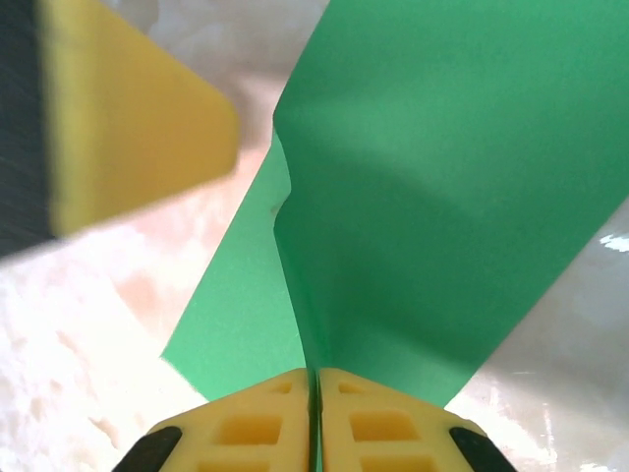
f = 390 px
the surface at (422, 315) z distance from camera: 11.6 centimeters
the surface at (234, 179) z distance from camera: 14.2 centimeters
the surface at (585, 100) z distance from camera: 9.4 centimeters
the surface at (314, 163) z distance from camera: 12.7 centimeters
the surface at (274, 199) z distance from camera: 13.5 centimeters
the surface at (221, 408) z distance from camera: 7.0 centimeters
